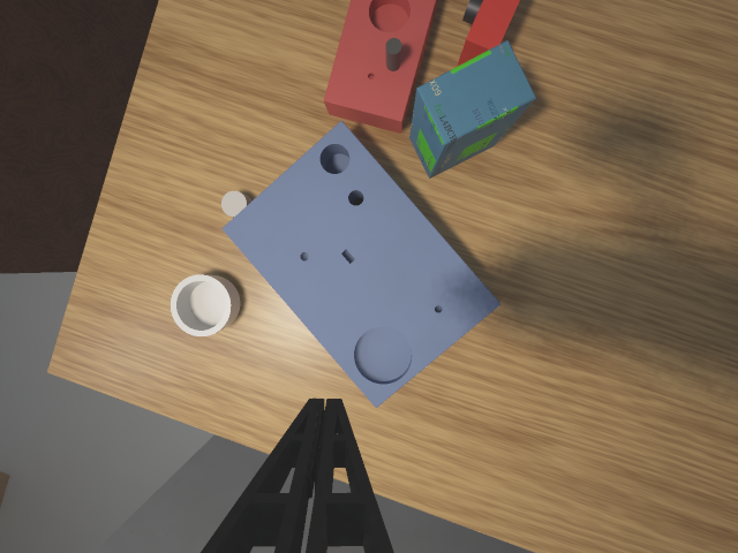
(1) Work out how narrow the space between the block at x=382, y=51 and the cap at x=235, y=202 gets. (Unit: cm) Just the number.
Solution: 9.4
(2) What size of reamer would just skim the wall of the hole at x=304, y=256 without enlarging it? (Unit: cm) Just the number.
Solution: 0.6
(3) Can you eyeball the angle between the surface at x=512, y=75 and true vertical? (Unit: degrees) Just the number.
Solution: 90
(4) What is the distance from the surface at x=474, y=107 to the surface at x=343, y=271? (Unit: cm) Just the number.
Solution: 13.6
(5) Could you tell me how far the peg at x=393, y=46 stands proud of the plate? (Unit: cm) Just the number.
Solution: 2.2
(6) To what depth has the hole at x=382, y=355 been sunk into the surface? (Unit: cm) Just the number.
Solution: 0.7
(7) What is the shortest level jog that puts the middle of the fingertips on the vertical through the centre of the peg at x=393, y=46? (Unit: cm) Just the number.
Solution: 19.0
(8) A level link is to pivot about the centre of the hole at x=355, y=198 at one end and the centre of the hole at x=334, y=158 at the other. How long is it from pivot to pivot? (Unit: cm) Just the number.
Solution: 3.2
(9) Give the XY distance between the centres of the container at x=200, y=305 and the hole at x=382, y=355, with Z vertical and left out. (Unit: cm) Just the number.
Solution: 14.7
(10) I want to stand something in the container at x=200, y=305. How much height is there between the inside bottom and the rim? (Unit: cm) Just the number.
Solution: 1.8
